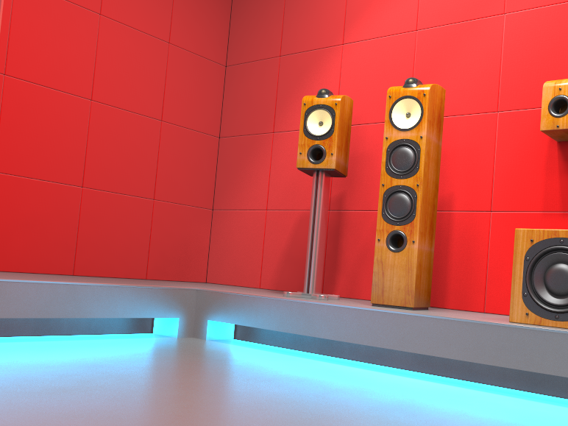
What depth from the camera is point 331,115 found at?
323 cm

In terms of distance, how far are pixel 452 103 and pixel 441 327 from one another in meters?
1.43

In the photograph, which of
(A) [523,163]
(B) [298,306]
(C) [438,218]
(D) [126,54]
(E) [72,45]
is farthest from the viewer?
(D) [126,54]

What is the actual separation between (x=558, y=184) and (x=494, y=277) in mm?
530

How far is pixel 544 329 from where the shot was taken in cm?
217

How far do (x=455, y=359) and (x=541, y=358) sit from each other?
1.05 feet

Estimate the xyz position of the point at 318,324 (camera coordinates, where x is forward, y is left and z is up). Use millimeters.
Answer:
(2803, -148, -481)

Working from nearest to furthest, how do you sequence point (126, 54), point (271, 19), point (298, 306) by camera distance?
point (298, 306), point (126, 54), point (271, 19)

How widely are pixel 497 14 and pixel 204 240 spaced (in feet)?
7.58

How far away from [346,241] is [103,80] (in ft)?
5.52

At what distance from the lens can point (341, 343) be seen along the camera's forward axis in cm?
295

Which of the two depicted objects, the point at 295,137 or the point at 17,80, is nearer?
the point at 17,80

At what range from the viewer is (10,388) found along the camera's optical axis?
5.77ft

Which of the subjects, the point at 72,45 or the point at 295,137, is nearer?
the point at 72,45

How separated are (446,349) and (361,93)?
1.85m

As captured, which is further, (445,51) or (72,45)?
(72,45)

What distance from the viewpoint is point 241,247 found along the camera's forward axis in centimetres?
427

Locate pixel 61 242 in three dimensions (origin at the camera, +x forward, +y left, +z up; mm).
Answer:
(3649, 1224, -164)

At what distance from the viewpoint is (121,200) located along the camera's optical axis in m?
3.94

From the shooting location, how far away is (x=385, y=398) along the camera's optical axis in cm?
203

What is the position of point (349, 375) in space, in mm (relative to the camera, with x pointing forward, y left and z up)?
(2441, -246, -616)

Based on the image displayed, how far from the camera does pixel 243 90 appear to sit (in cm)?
444

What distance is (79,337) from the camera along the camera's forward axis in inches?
117
